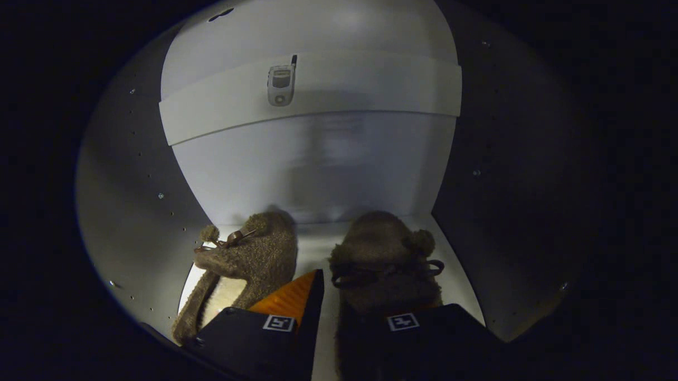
| shallower of the white shelf at column 372, row 93 and the white shoe cabinet at column 316, row 170 | The white shelf |
| the spot at column 438, row 229 distance from viewpoint | 207 mm |
| the spot at column 295, row 195 observed depth | 208 mm |
| the spot at column 496, row 176 depth (from camera) | 107 mm |
